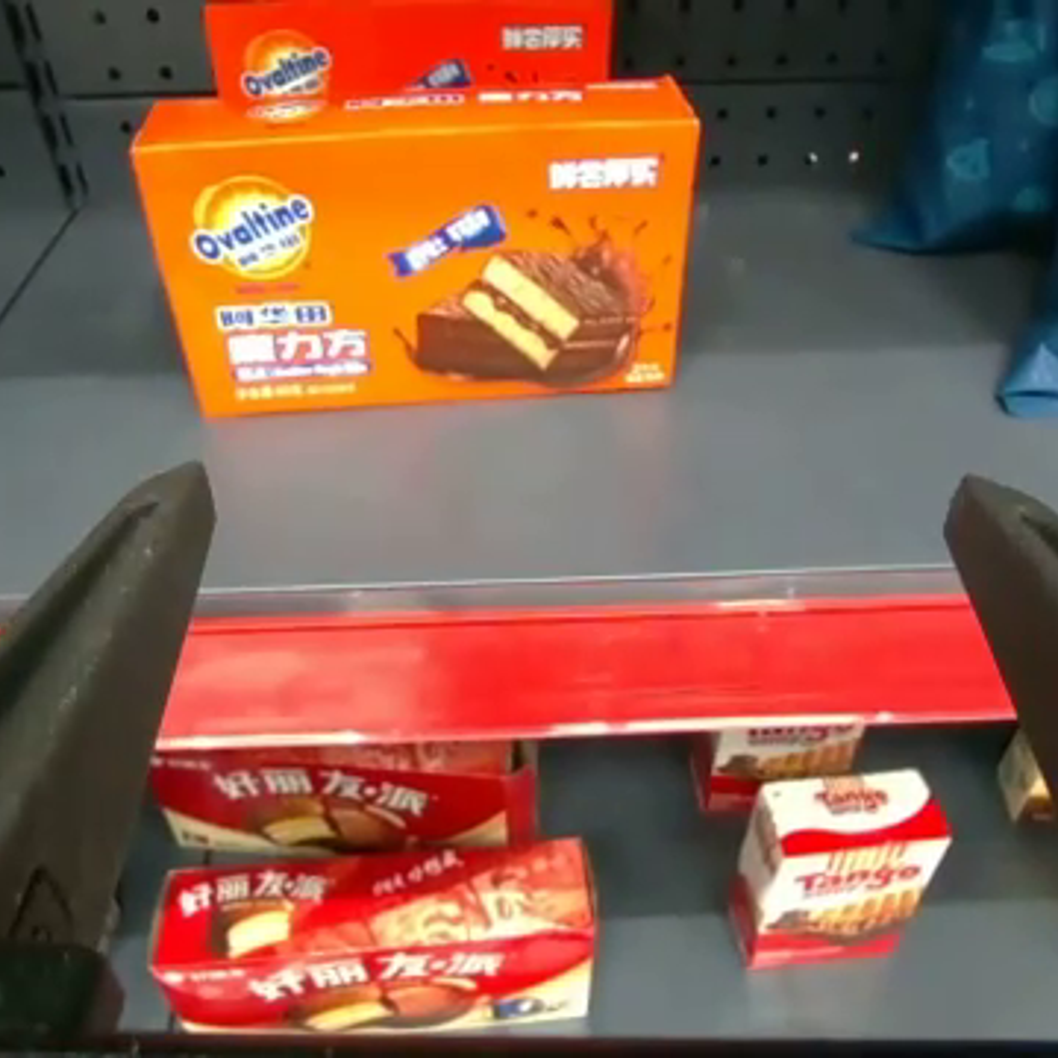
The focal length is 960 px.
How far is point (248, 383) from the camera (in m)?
0.351
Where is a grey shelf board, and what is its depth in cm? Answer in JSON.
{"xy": [988, 971], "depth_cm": 61.8}
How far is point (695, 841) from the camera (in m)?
0.677
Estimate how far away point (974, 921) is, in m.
0.640
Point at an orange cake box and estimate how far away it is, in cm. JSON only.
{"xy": [421, 245], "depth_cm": 32.7}
